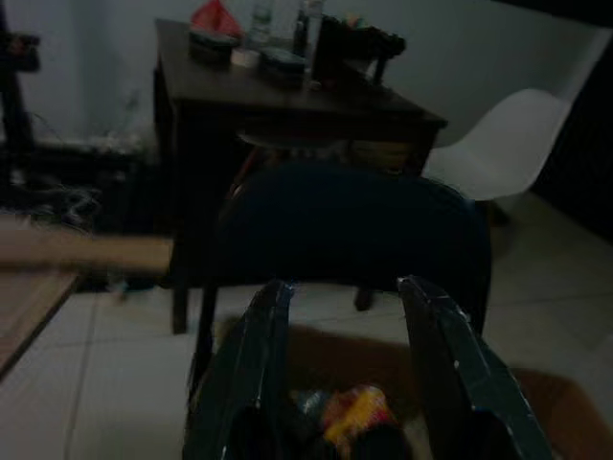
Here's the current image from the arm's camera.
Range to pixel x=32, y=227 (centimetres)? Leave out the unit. 33.8
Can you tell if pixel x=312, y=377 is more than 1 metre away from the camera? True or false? false
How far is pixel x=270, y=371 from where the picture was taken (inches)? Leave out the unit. 3.0
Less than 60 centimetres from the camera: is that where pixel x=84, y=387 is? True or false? false
